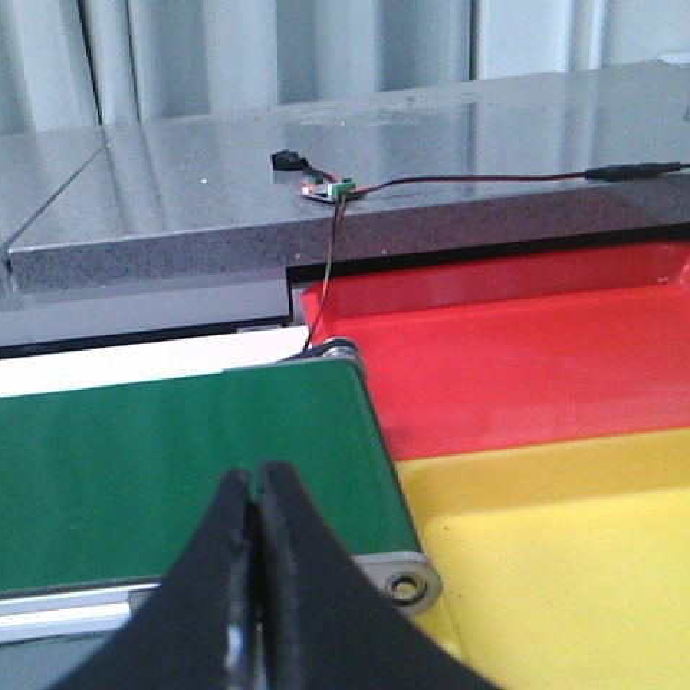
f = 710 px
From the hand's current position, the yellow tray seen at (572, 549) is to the right.
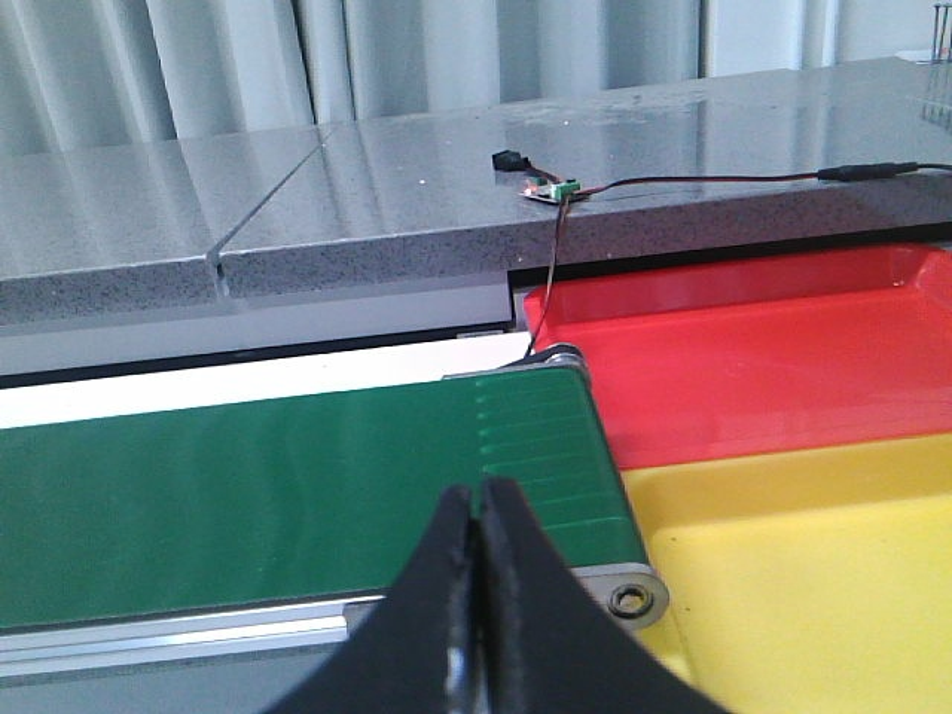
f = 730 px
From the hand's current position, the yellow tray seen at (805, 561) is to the right.
